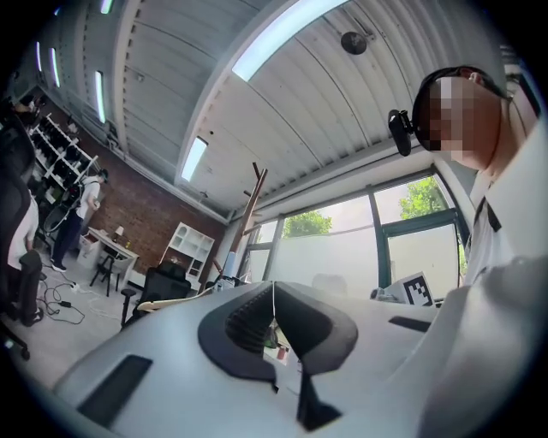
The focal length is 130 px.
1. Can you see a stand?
Yes
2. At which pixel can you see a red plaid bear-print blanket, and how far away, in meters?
Not in view
